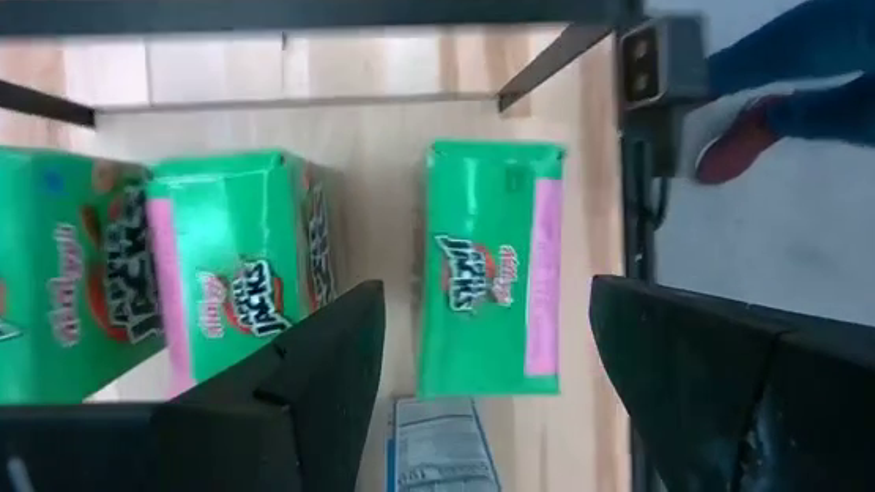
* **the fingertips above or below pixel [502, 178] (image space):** Below
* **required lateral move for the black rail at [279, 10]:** Left
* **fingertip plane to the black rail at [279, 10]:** 3 centimetres
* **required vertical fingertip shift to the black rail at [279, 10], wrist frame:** Up 6 centimetres
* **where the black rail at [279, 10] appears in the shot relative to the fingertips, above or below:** Above
